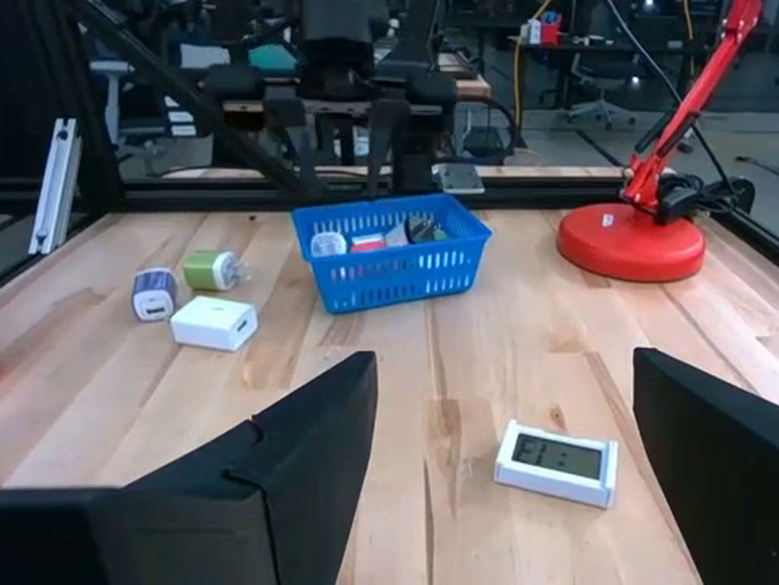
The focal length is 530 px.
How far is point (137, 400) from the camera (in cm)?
33.4
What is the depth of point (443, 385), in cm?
35.6
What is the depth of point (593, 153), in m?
3.64
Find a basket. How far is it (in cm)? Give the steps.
Pixel: (416, 270)
Opposite edges: (309, 262), (489, 236)
Span in the image = sqrt((489 - 309)^2 + (262 - 236)^2) = 182 px
True span: about 14.3 cm
Distance = focal length * true span / span in the image = 530 * 14.3 / 182 = 41.6 cm
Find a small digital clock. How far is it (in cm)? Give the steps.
Pixel: (560, 465)
Opposite edges: (498, 451), (614, 475)
Span in the image = sqrt((614 - 498)^2 + (475 - 451)^2) = 118 px
True span: about 6.1 cm
Distance = focal length * true span / span in the image = 530 * 6.1 / 118 = 27.4 cm
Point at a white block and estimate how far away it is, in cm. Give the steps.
Pixel: (215, 324)
Opposite edges: (173, 316), (254, 329)
Span in the image = sqrt((254 - 173)^2 + (329 - 316)^2) = 82 px
True span: about 5.7 cm
Distance = focal length * true span / span in the image = 530 * 5.7 / 82 = 36.8 cm
